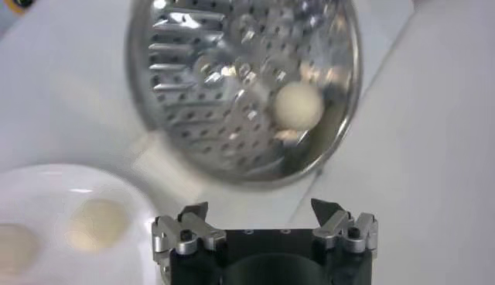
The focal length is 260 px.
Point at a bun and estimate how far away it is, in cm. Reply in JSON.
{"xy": [298, 105], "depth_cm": 36.4}
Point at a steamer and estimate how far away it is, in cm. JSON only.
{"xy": [233, 86], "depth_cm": 34.3}
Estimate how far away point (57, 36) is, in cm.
37.0
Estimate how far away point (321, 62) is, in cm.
39.1
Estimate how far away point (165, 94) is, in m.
0.302
